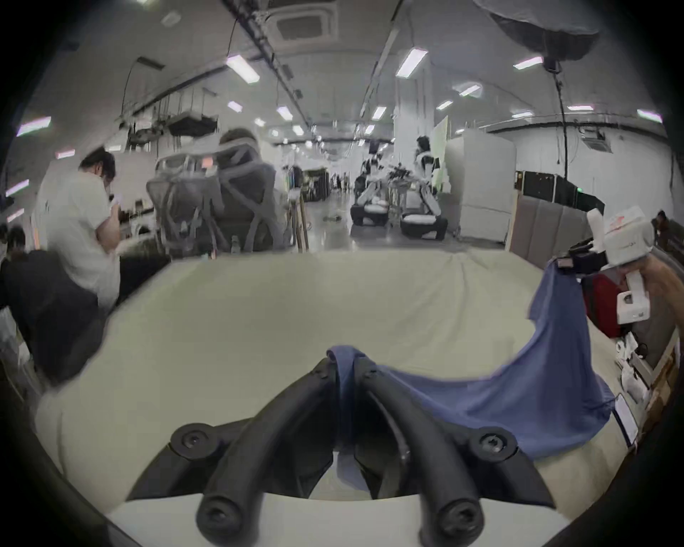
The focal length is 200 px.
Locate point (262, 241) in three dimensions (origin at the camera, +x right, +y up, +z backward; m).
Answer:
(-0.454, 0.181, -1.082)

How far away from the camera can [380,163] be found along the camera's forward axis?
3168 millimetres

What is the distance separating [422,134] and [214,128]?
21.266ft

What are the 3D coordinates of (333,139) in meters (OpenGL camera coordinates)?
(-0.305, 4.721, -6.092)

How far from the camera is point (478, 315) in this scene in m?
0.463

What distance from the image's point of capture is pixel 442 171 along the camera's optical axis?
9.919 ft

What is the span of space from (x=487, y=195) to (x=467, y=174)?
1.509 ft

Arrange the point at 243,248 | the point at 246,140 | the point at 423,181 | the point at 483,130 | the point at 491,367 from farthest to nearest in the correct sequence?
the point at 483,130 → the point at 423,181 → the point at 243,248 → the point at 246,140 → the point at 491,367

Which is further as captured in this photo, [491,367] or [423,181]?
[423,181]

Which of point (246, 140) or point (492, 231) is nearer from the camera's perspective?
point (246, 140)

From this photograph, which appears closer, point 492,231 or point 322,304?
point 322,304

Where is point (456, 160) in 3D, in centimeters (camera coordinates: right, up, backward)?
(184.3, 183.6, -262.4)

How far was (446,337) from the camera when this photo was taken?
1.325 feet

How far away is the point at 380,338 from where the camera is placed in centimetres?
41.8

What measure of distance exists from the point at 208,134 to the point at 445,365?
7921 mm

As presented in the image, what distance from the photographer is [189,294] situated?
0.589 meters

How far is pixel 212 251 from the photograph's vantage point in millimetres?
1078

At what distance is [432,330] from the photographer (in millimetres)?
431

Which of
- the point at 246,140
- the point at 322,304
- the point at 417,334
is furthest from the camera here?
the point at 246,140

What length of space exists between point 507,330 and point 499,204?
3.185m

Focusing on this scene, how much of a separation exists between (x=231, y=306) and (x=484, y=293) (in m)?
0.786

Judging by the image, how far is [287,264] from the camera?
0.801 metres

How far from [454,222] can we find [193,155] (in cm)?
338.6
